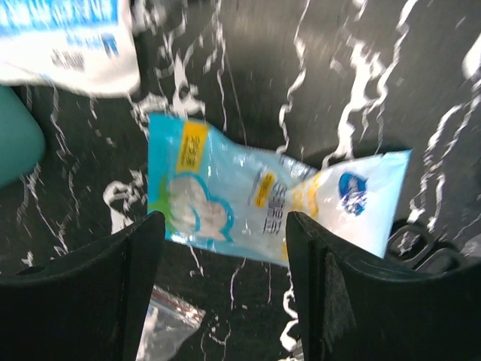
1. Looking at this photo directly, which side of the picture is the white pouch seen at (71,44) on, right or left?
Left.
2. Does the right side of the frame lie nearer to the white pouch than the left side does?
No.
